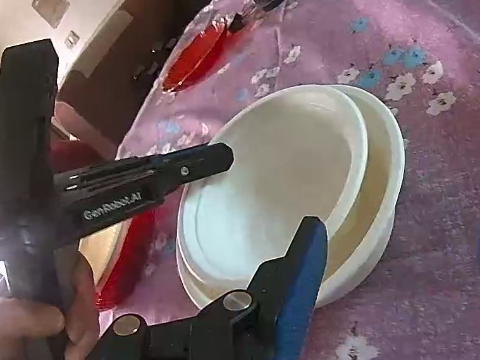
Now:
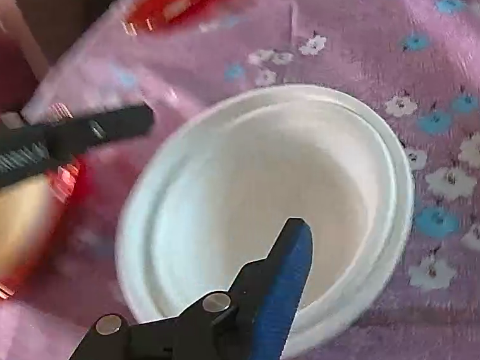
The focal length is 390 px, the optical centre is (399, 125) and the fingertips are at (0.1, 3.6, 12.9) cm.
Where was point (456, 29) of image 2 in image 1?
[378, 3]
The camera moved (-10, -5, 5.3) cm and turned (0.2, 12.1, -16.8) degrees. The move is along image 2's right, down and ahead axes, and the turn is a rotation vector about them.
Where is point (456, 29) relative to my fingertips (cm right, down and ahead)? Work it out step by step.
Same point in image 1: (378, 3)
Lens distortion: small
With the camera's turn undone = (378, 3) rotated by (-0.2, -12.1, 16.8) degrees = (332, -12)
Shift in x = 332 - 456 = -124 px
Pixels from centre = 332 - 399 = -67 px
Depth = (focal length * move right - pixels from centre * move ahead) / shift = (390 * (-10) - (-67) * 5.3) / (-124) = (-3900 - (-355.1)) / (-124) = -3544.9 / (-124) = 28.6 cm
Right of the camera ≈ 4.3 cm
Down from the camera ≈ -7.2 cm
Offset = (right, down, depth) - fingertips = (4.3, -7.2, 28.6) - (0.1, 3.6, 12.9) = (4.2, -10.8, 15.7) cm
Is that point where the fingertips would close? no
